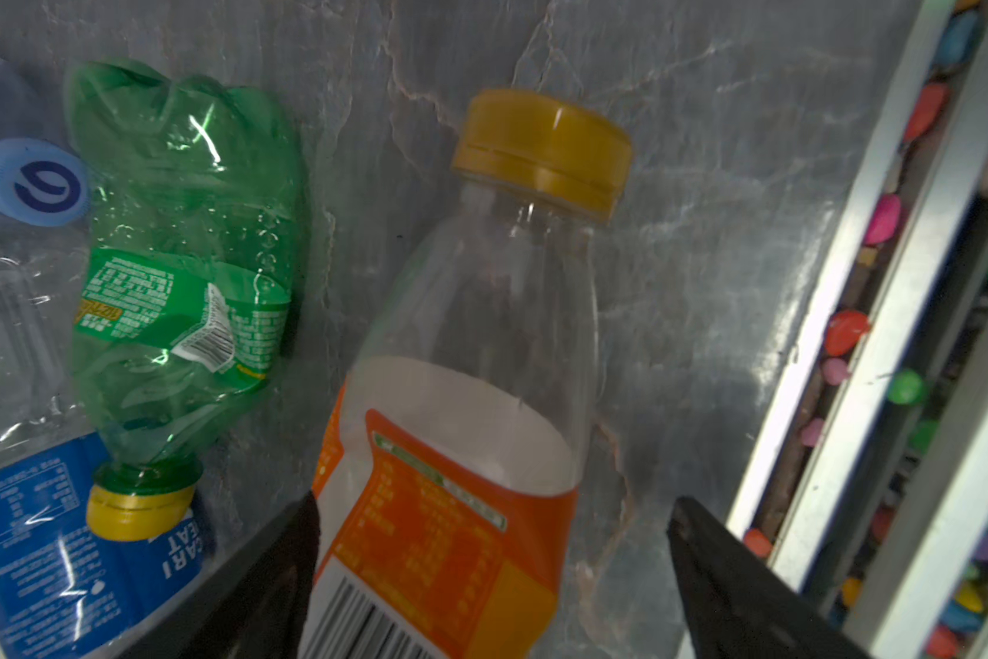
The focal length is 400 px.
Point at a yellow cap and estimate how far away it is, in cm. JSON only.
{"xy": [125, 517], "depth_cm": 13.9}
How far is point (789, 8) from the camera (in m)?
0.095
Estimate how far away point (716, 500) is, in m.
0.112
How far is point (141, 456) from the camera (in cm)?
14.1
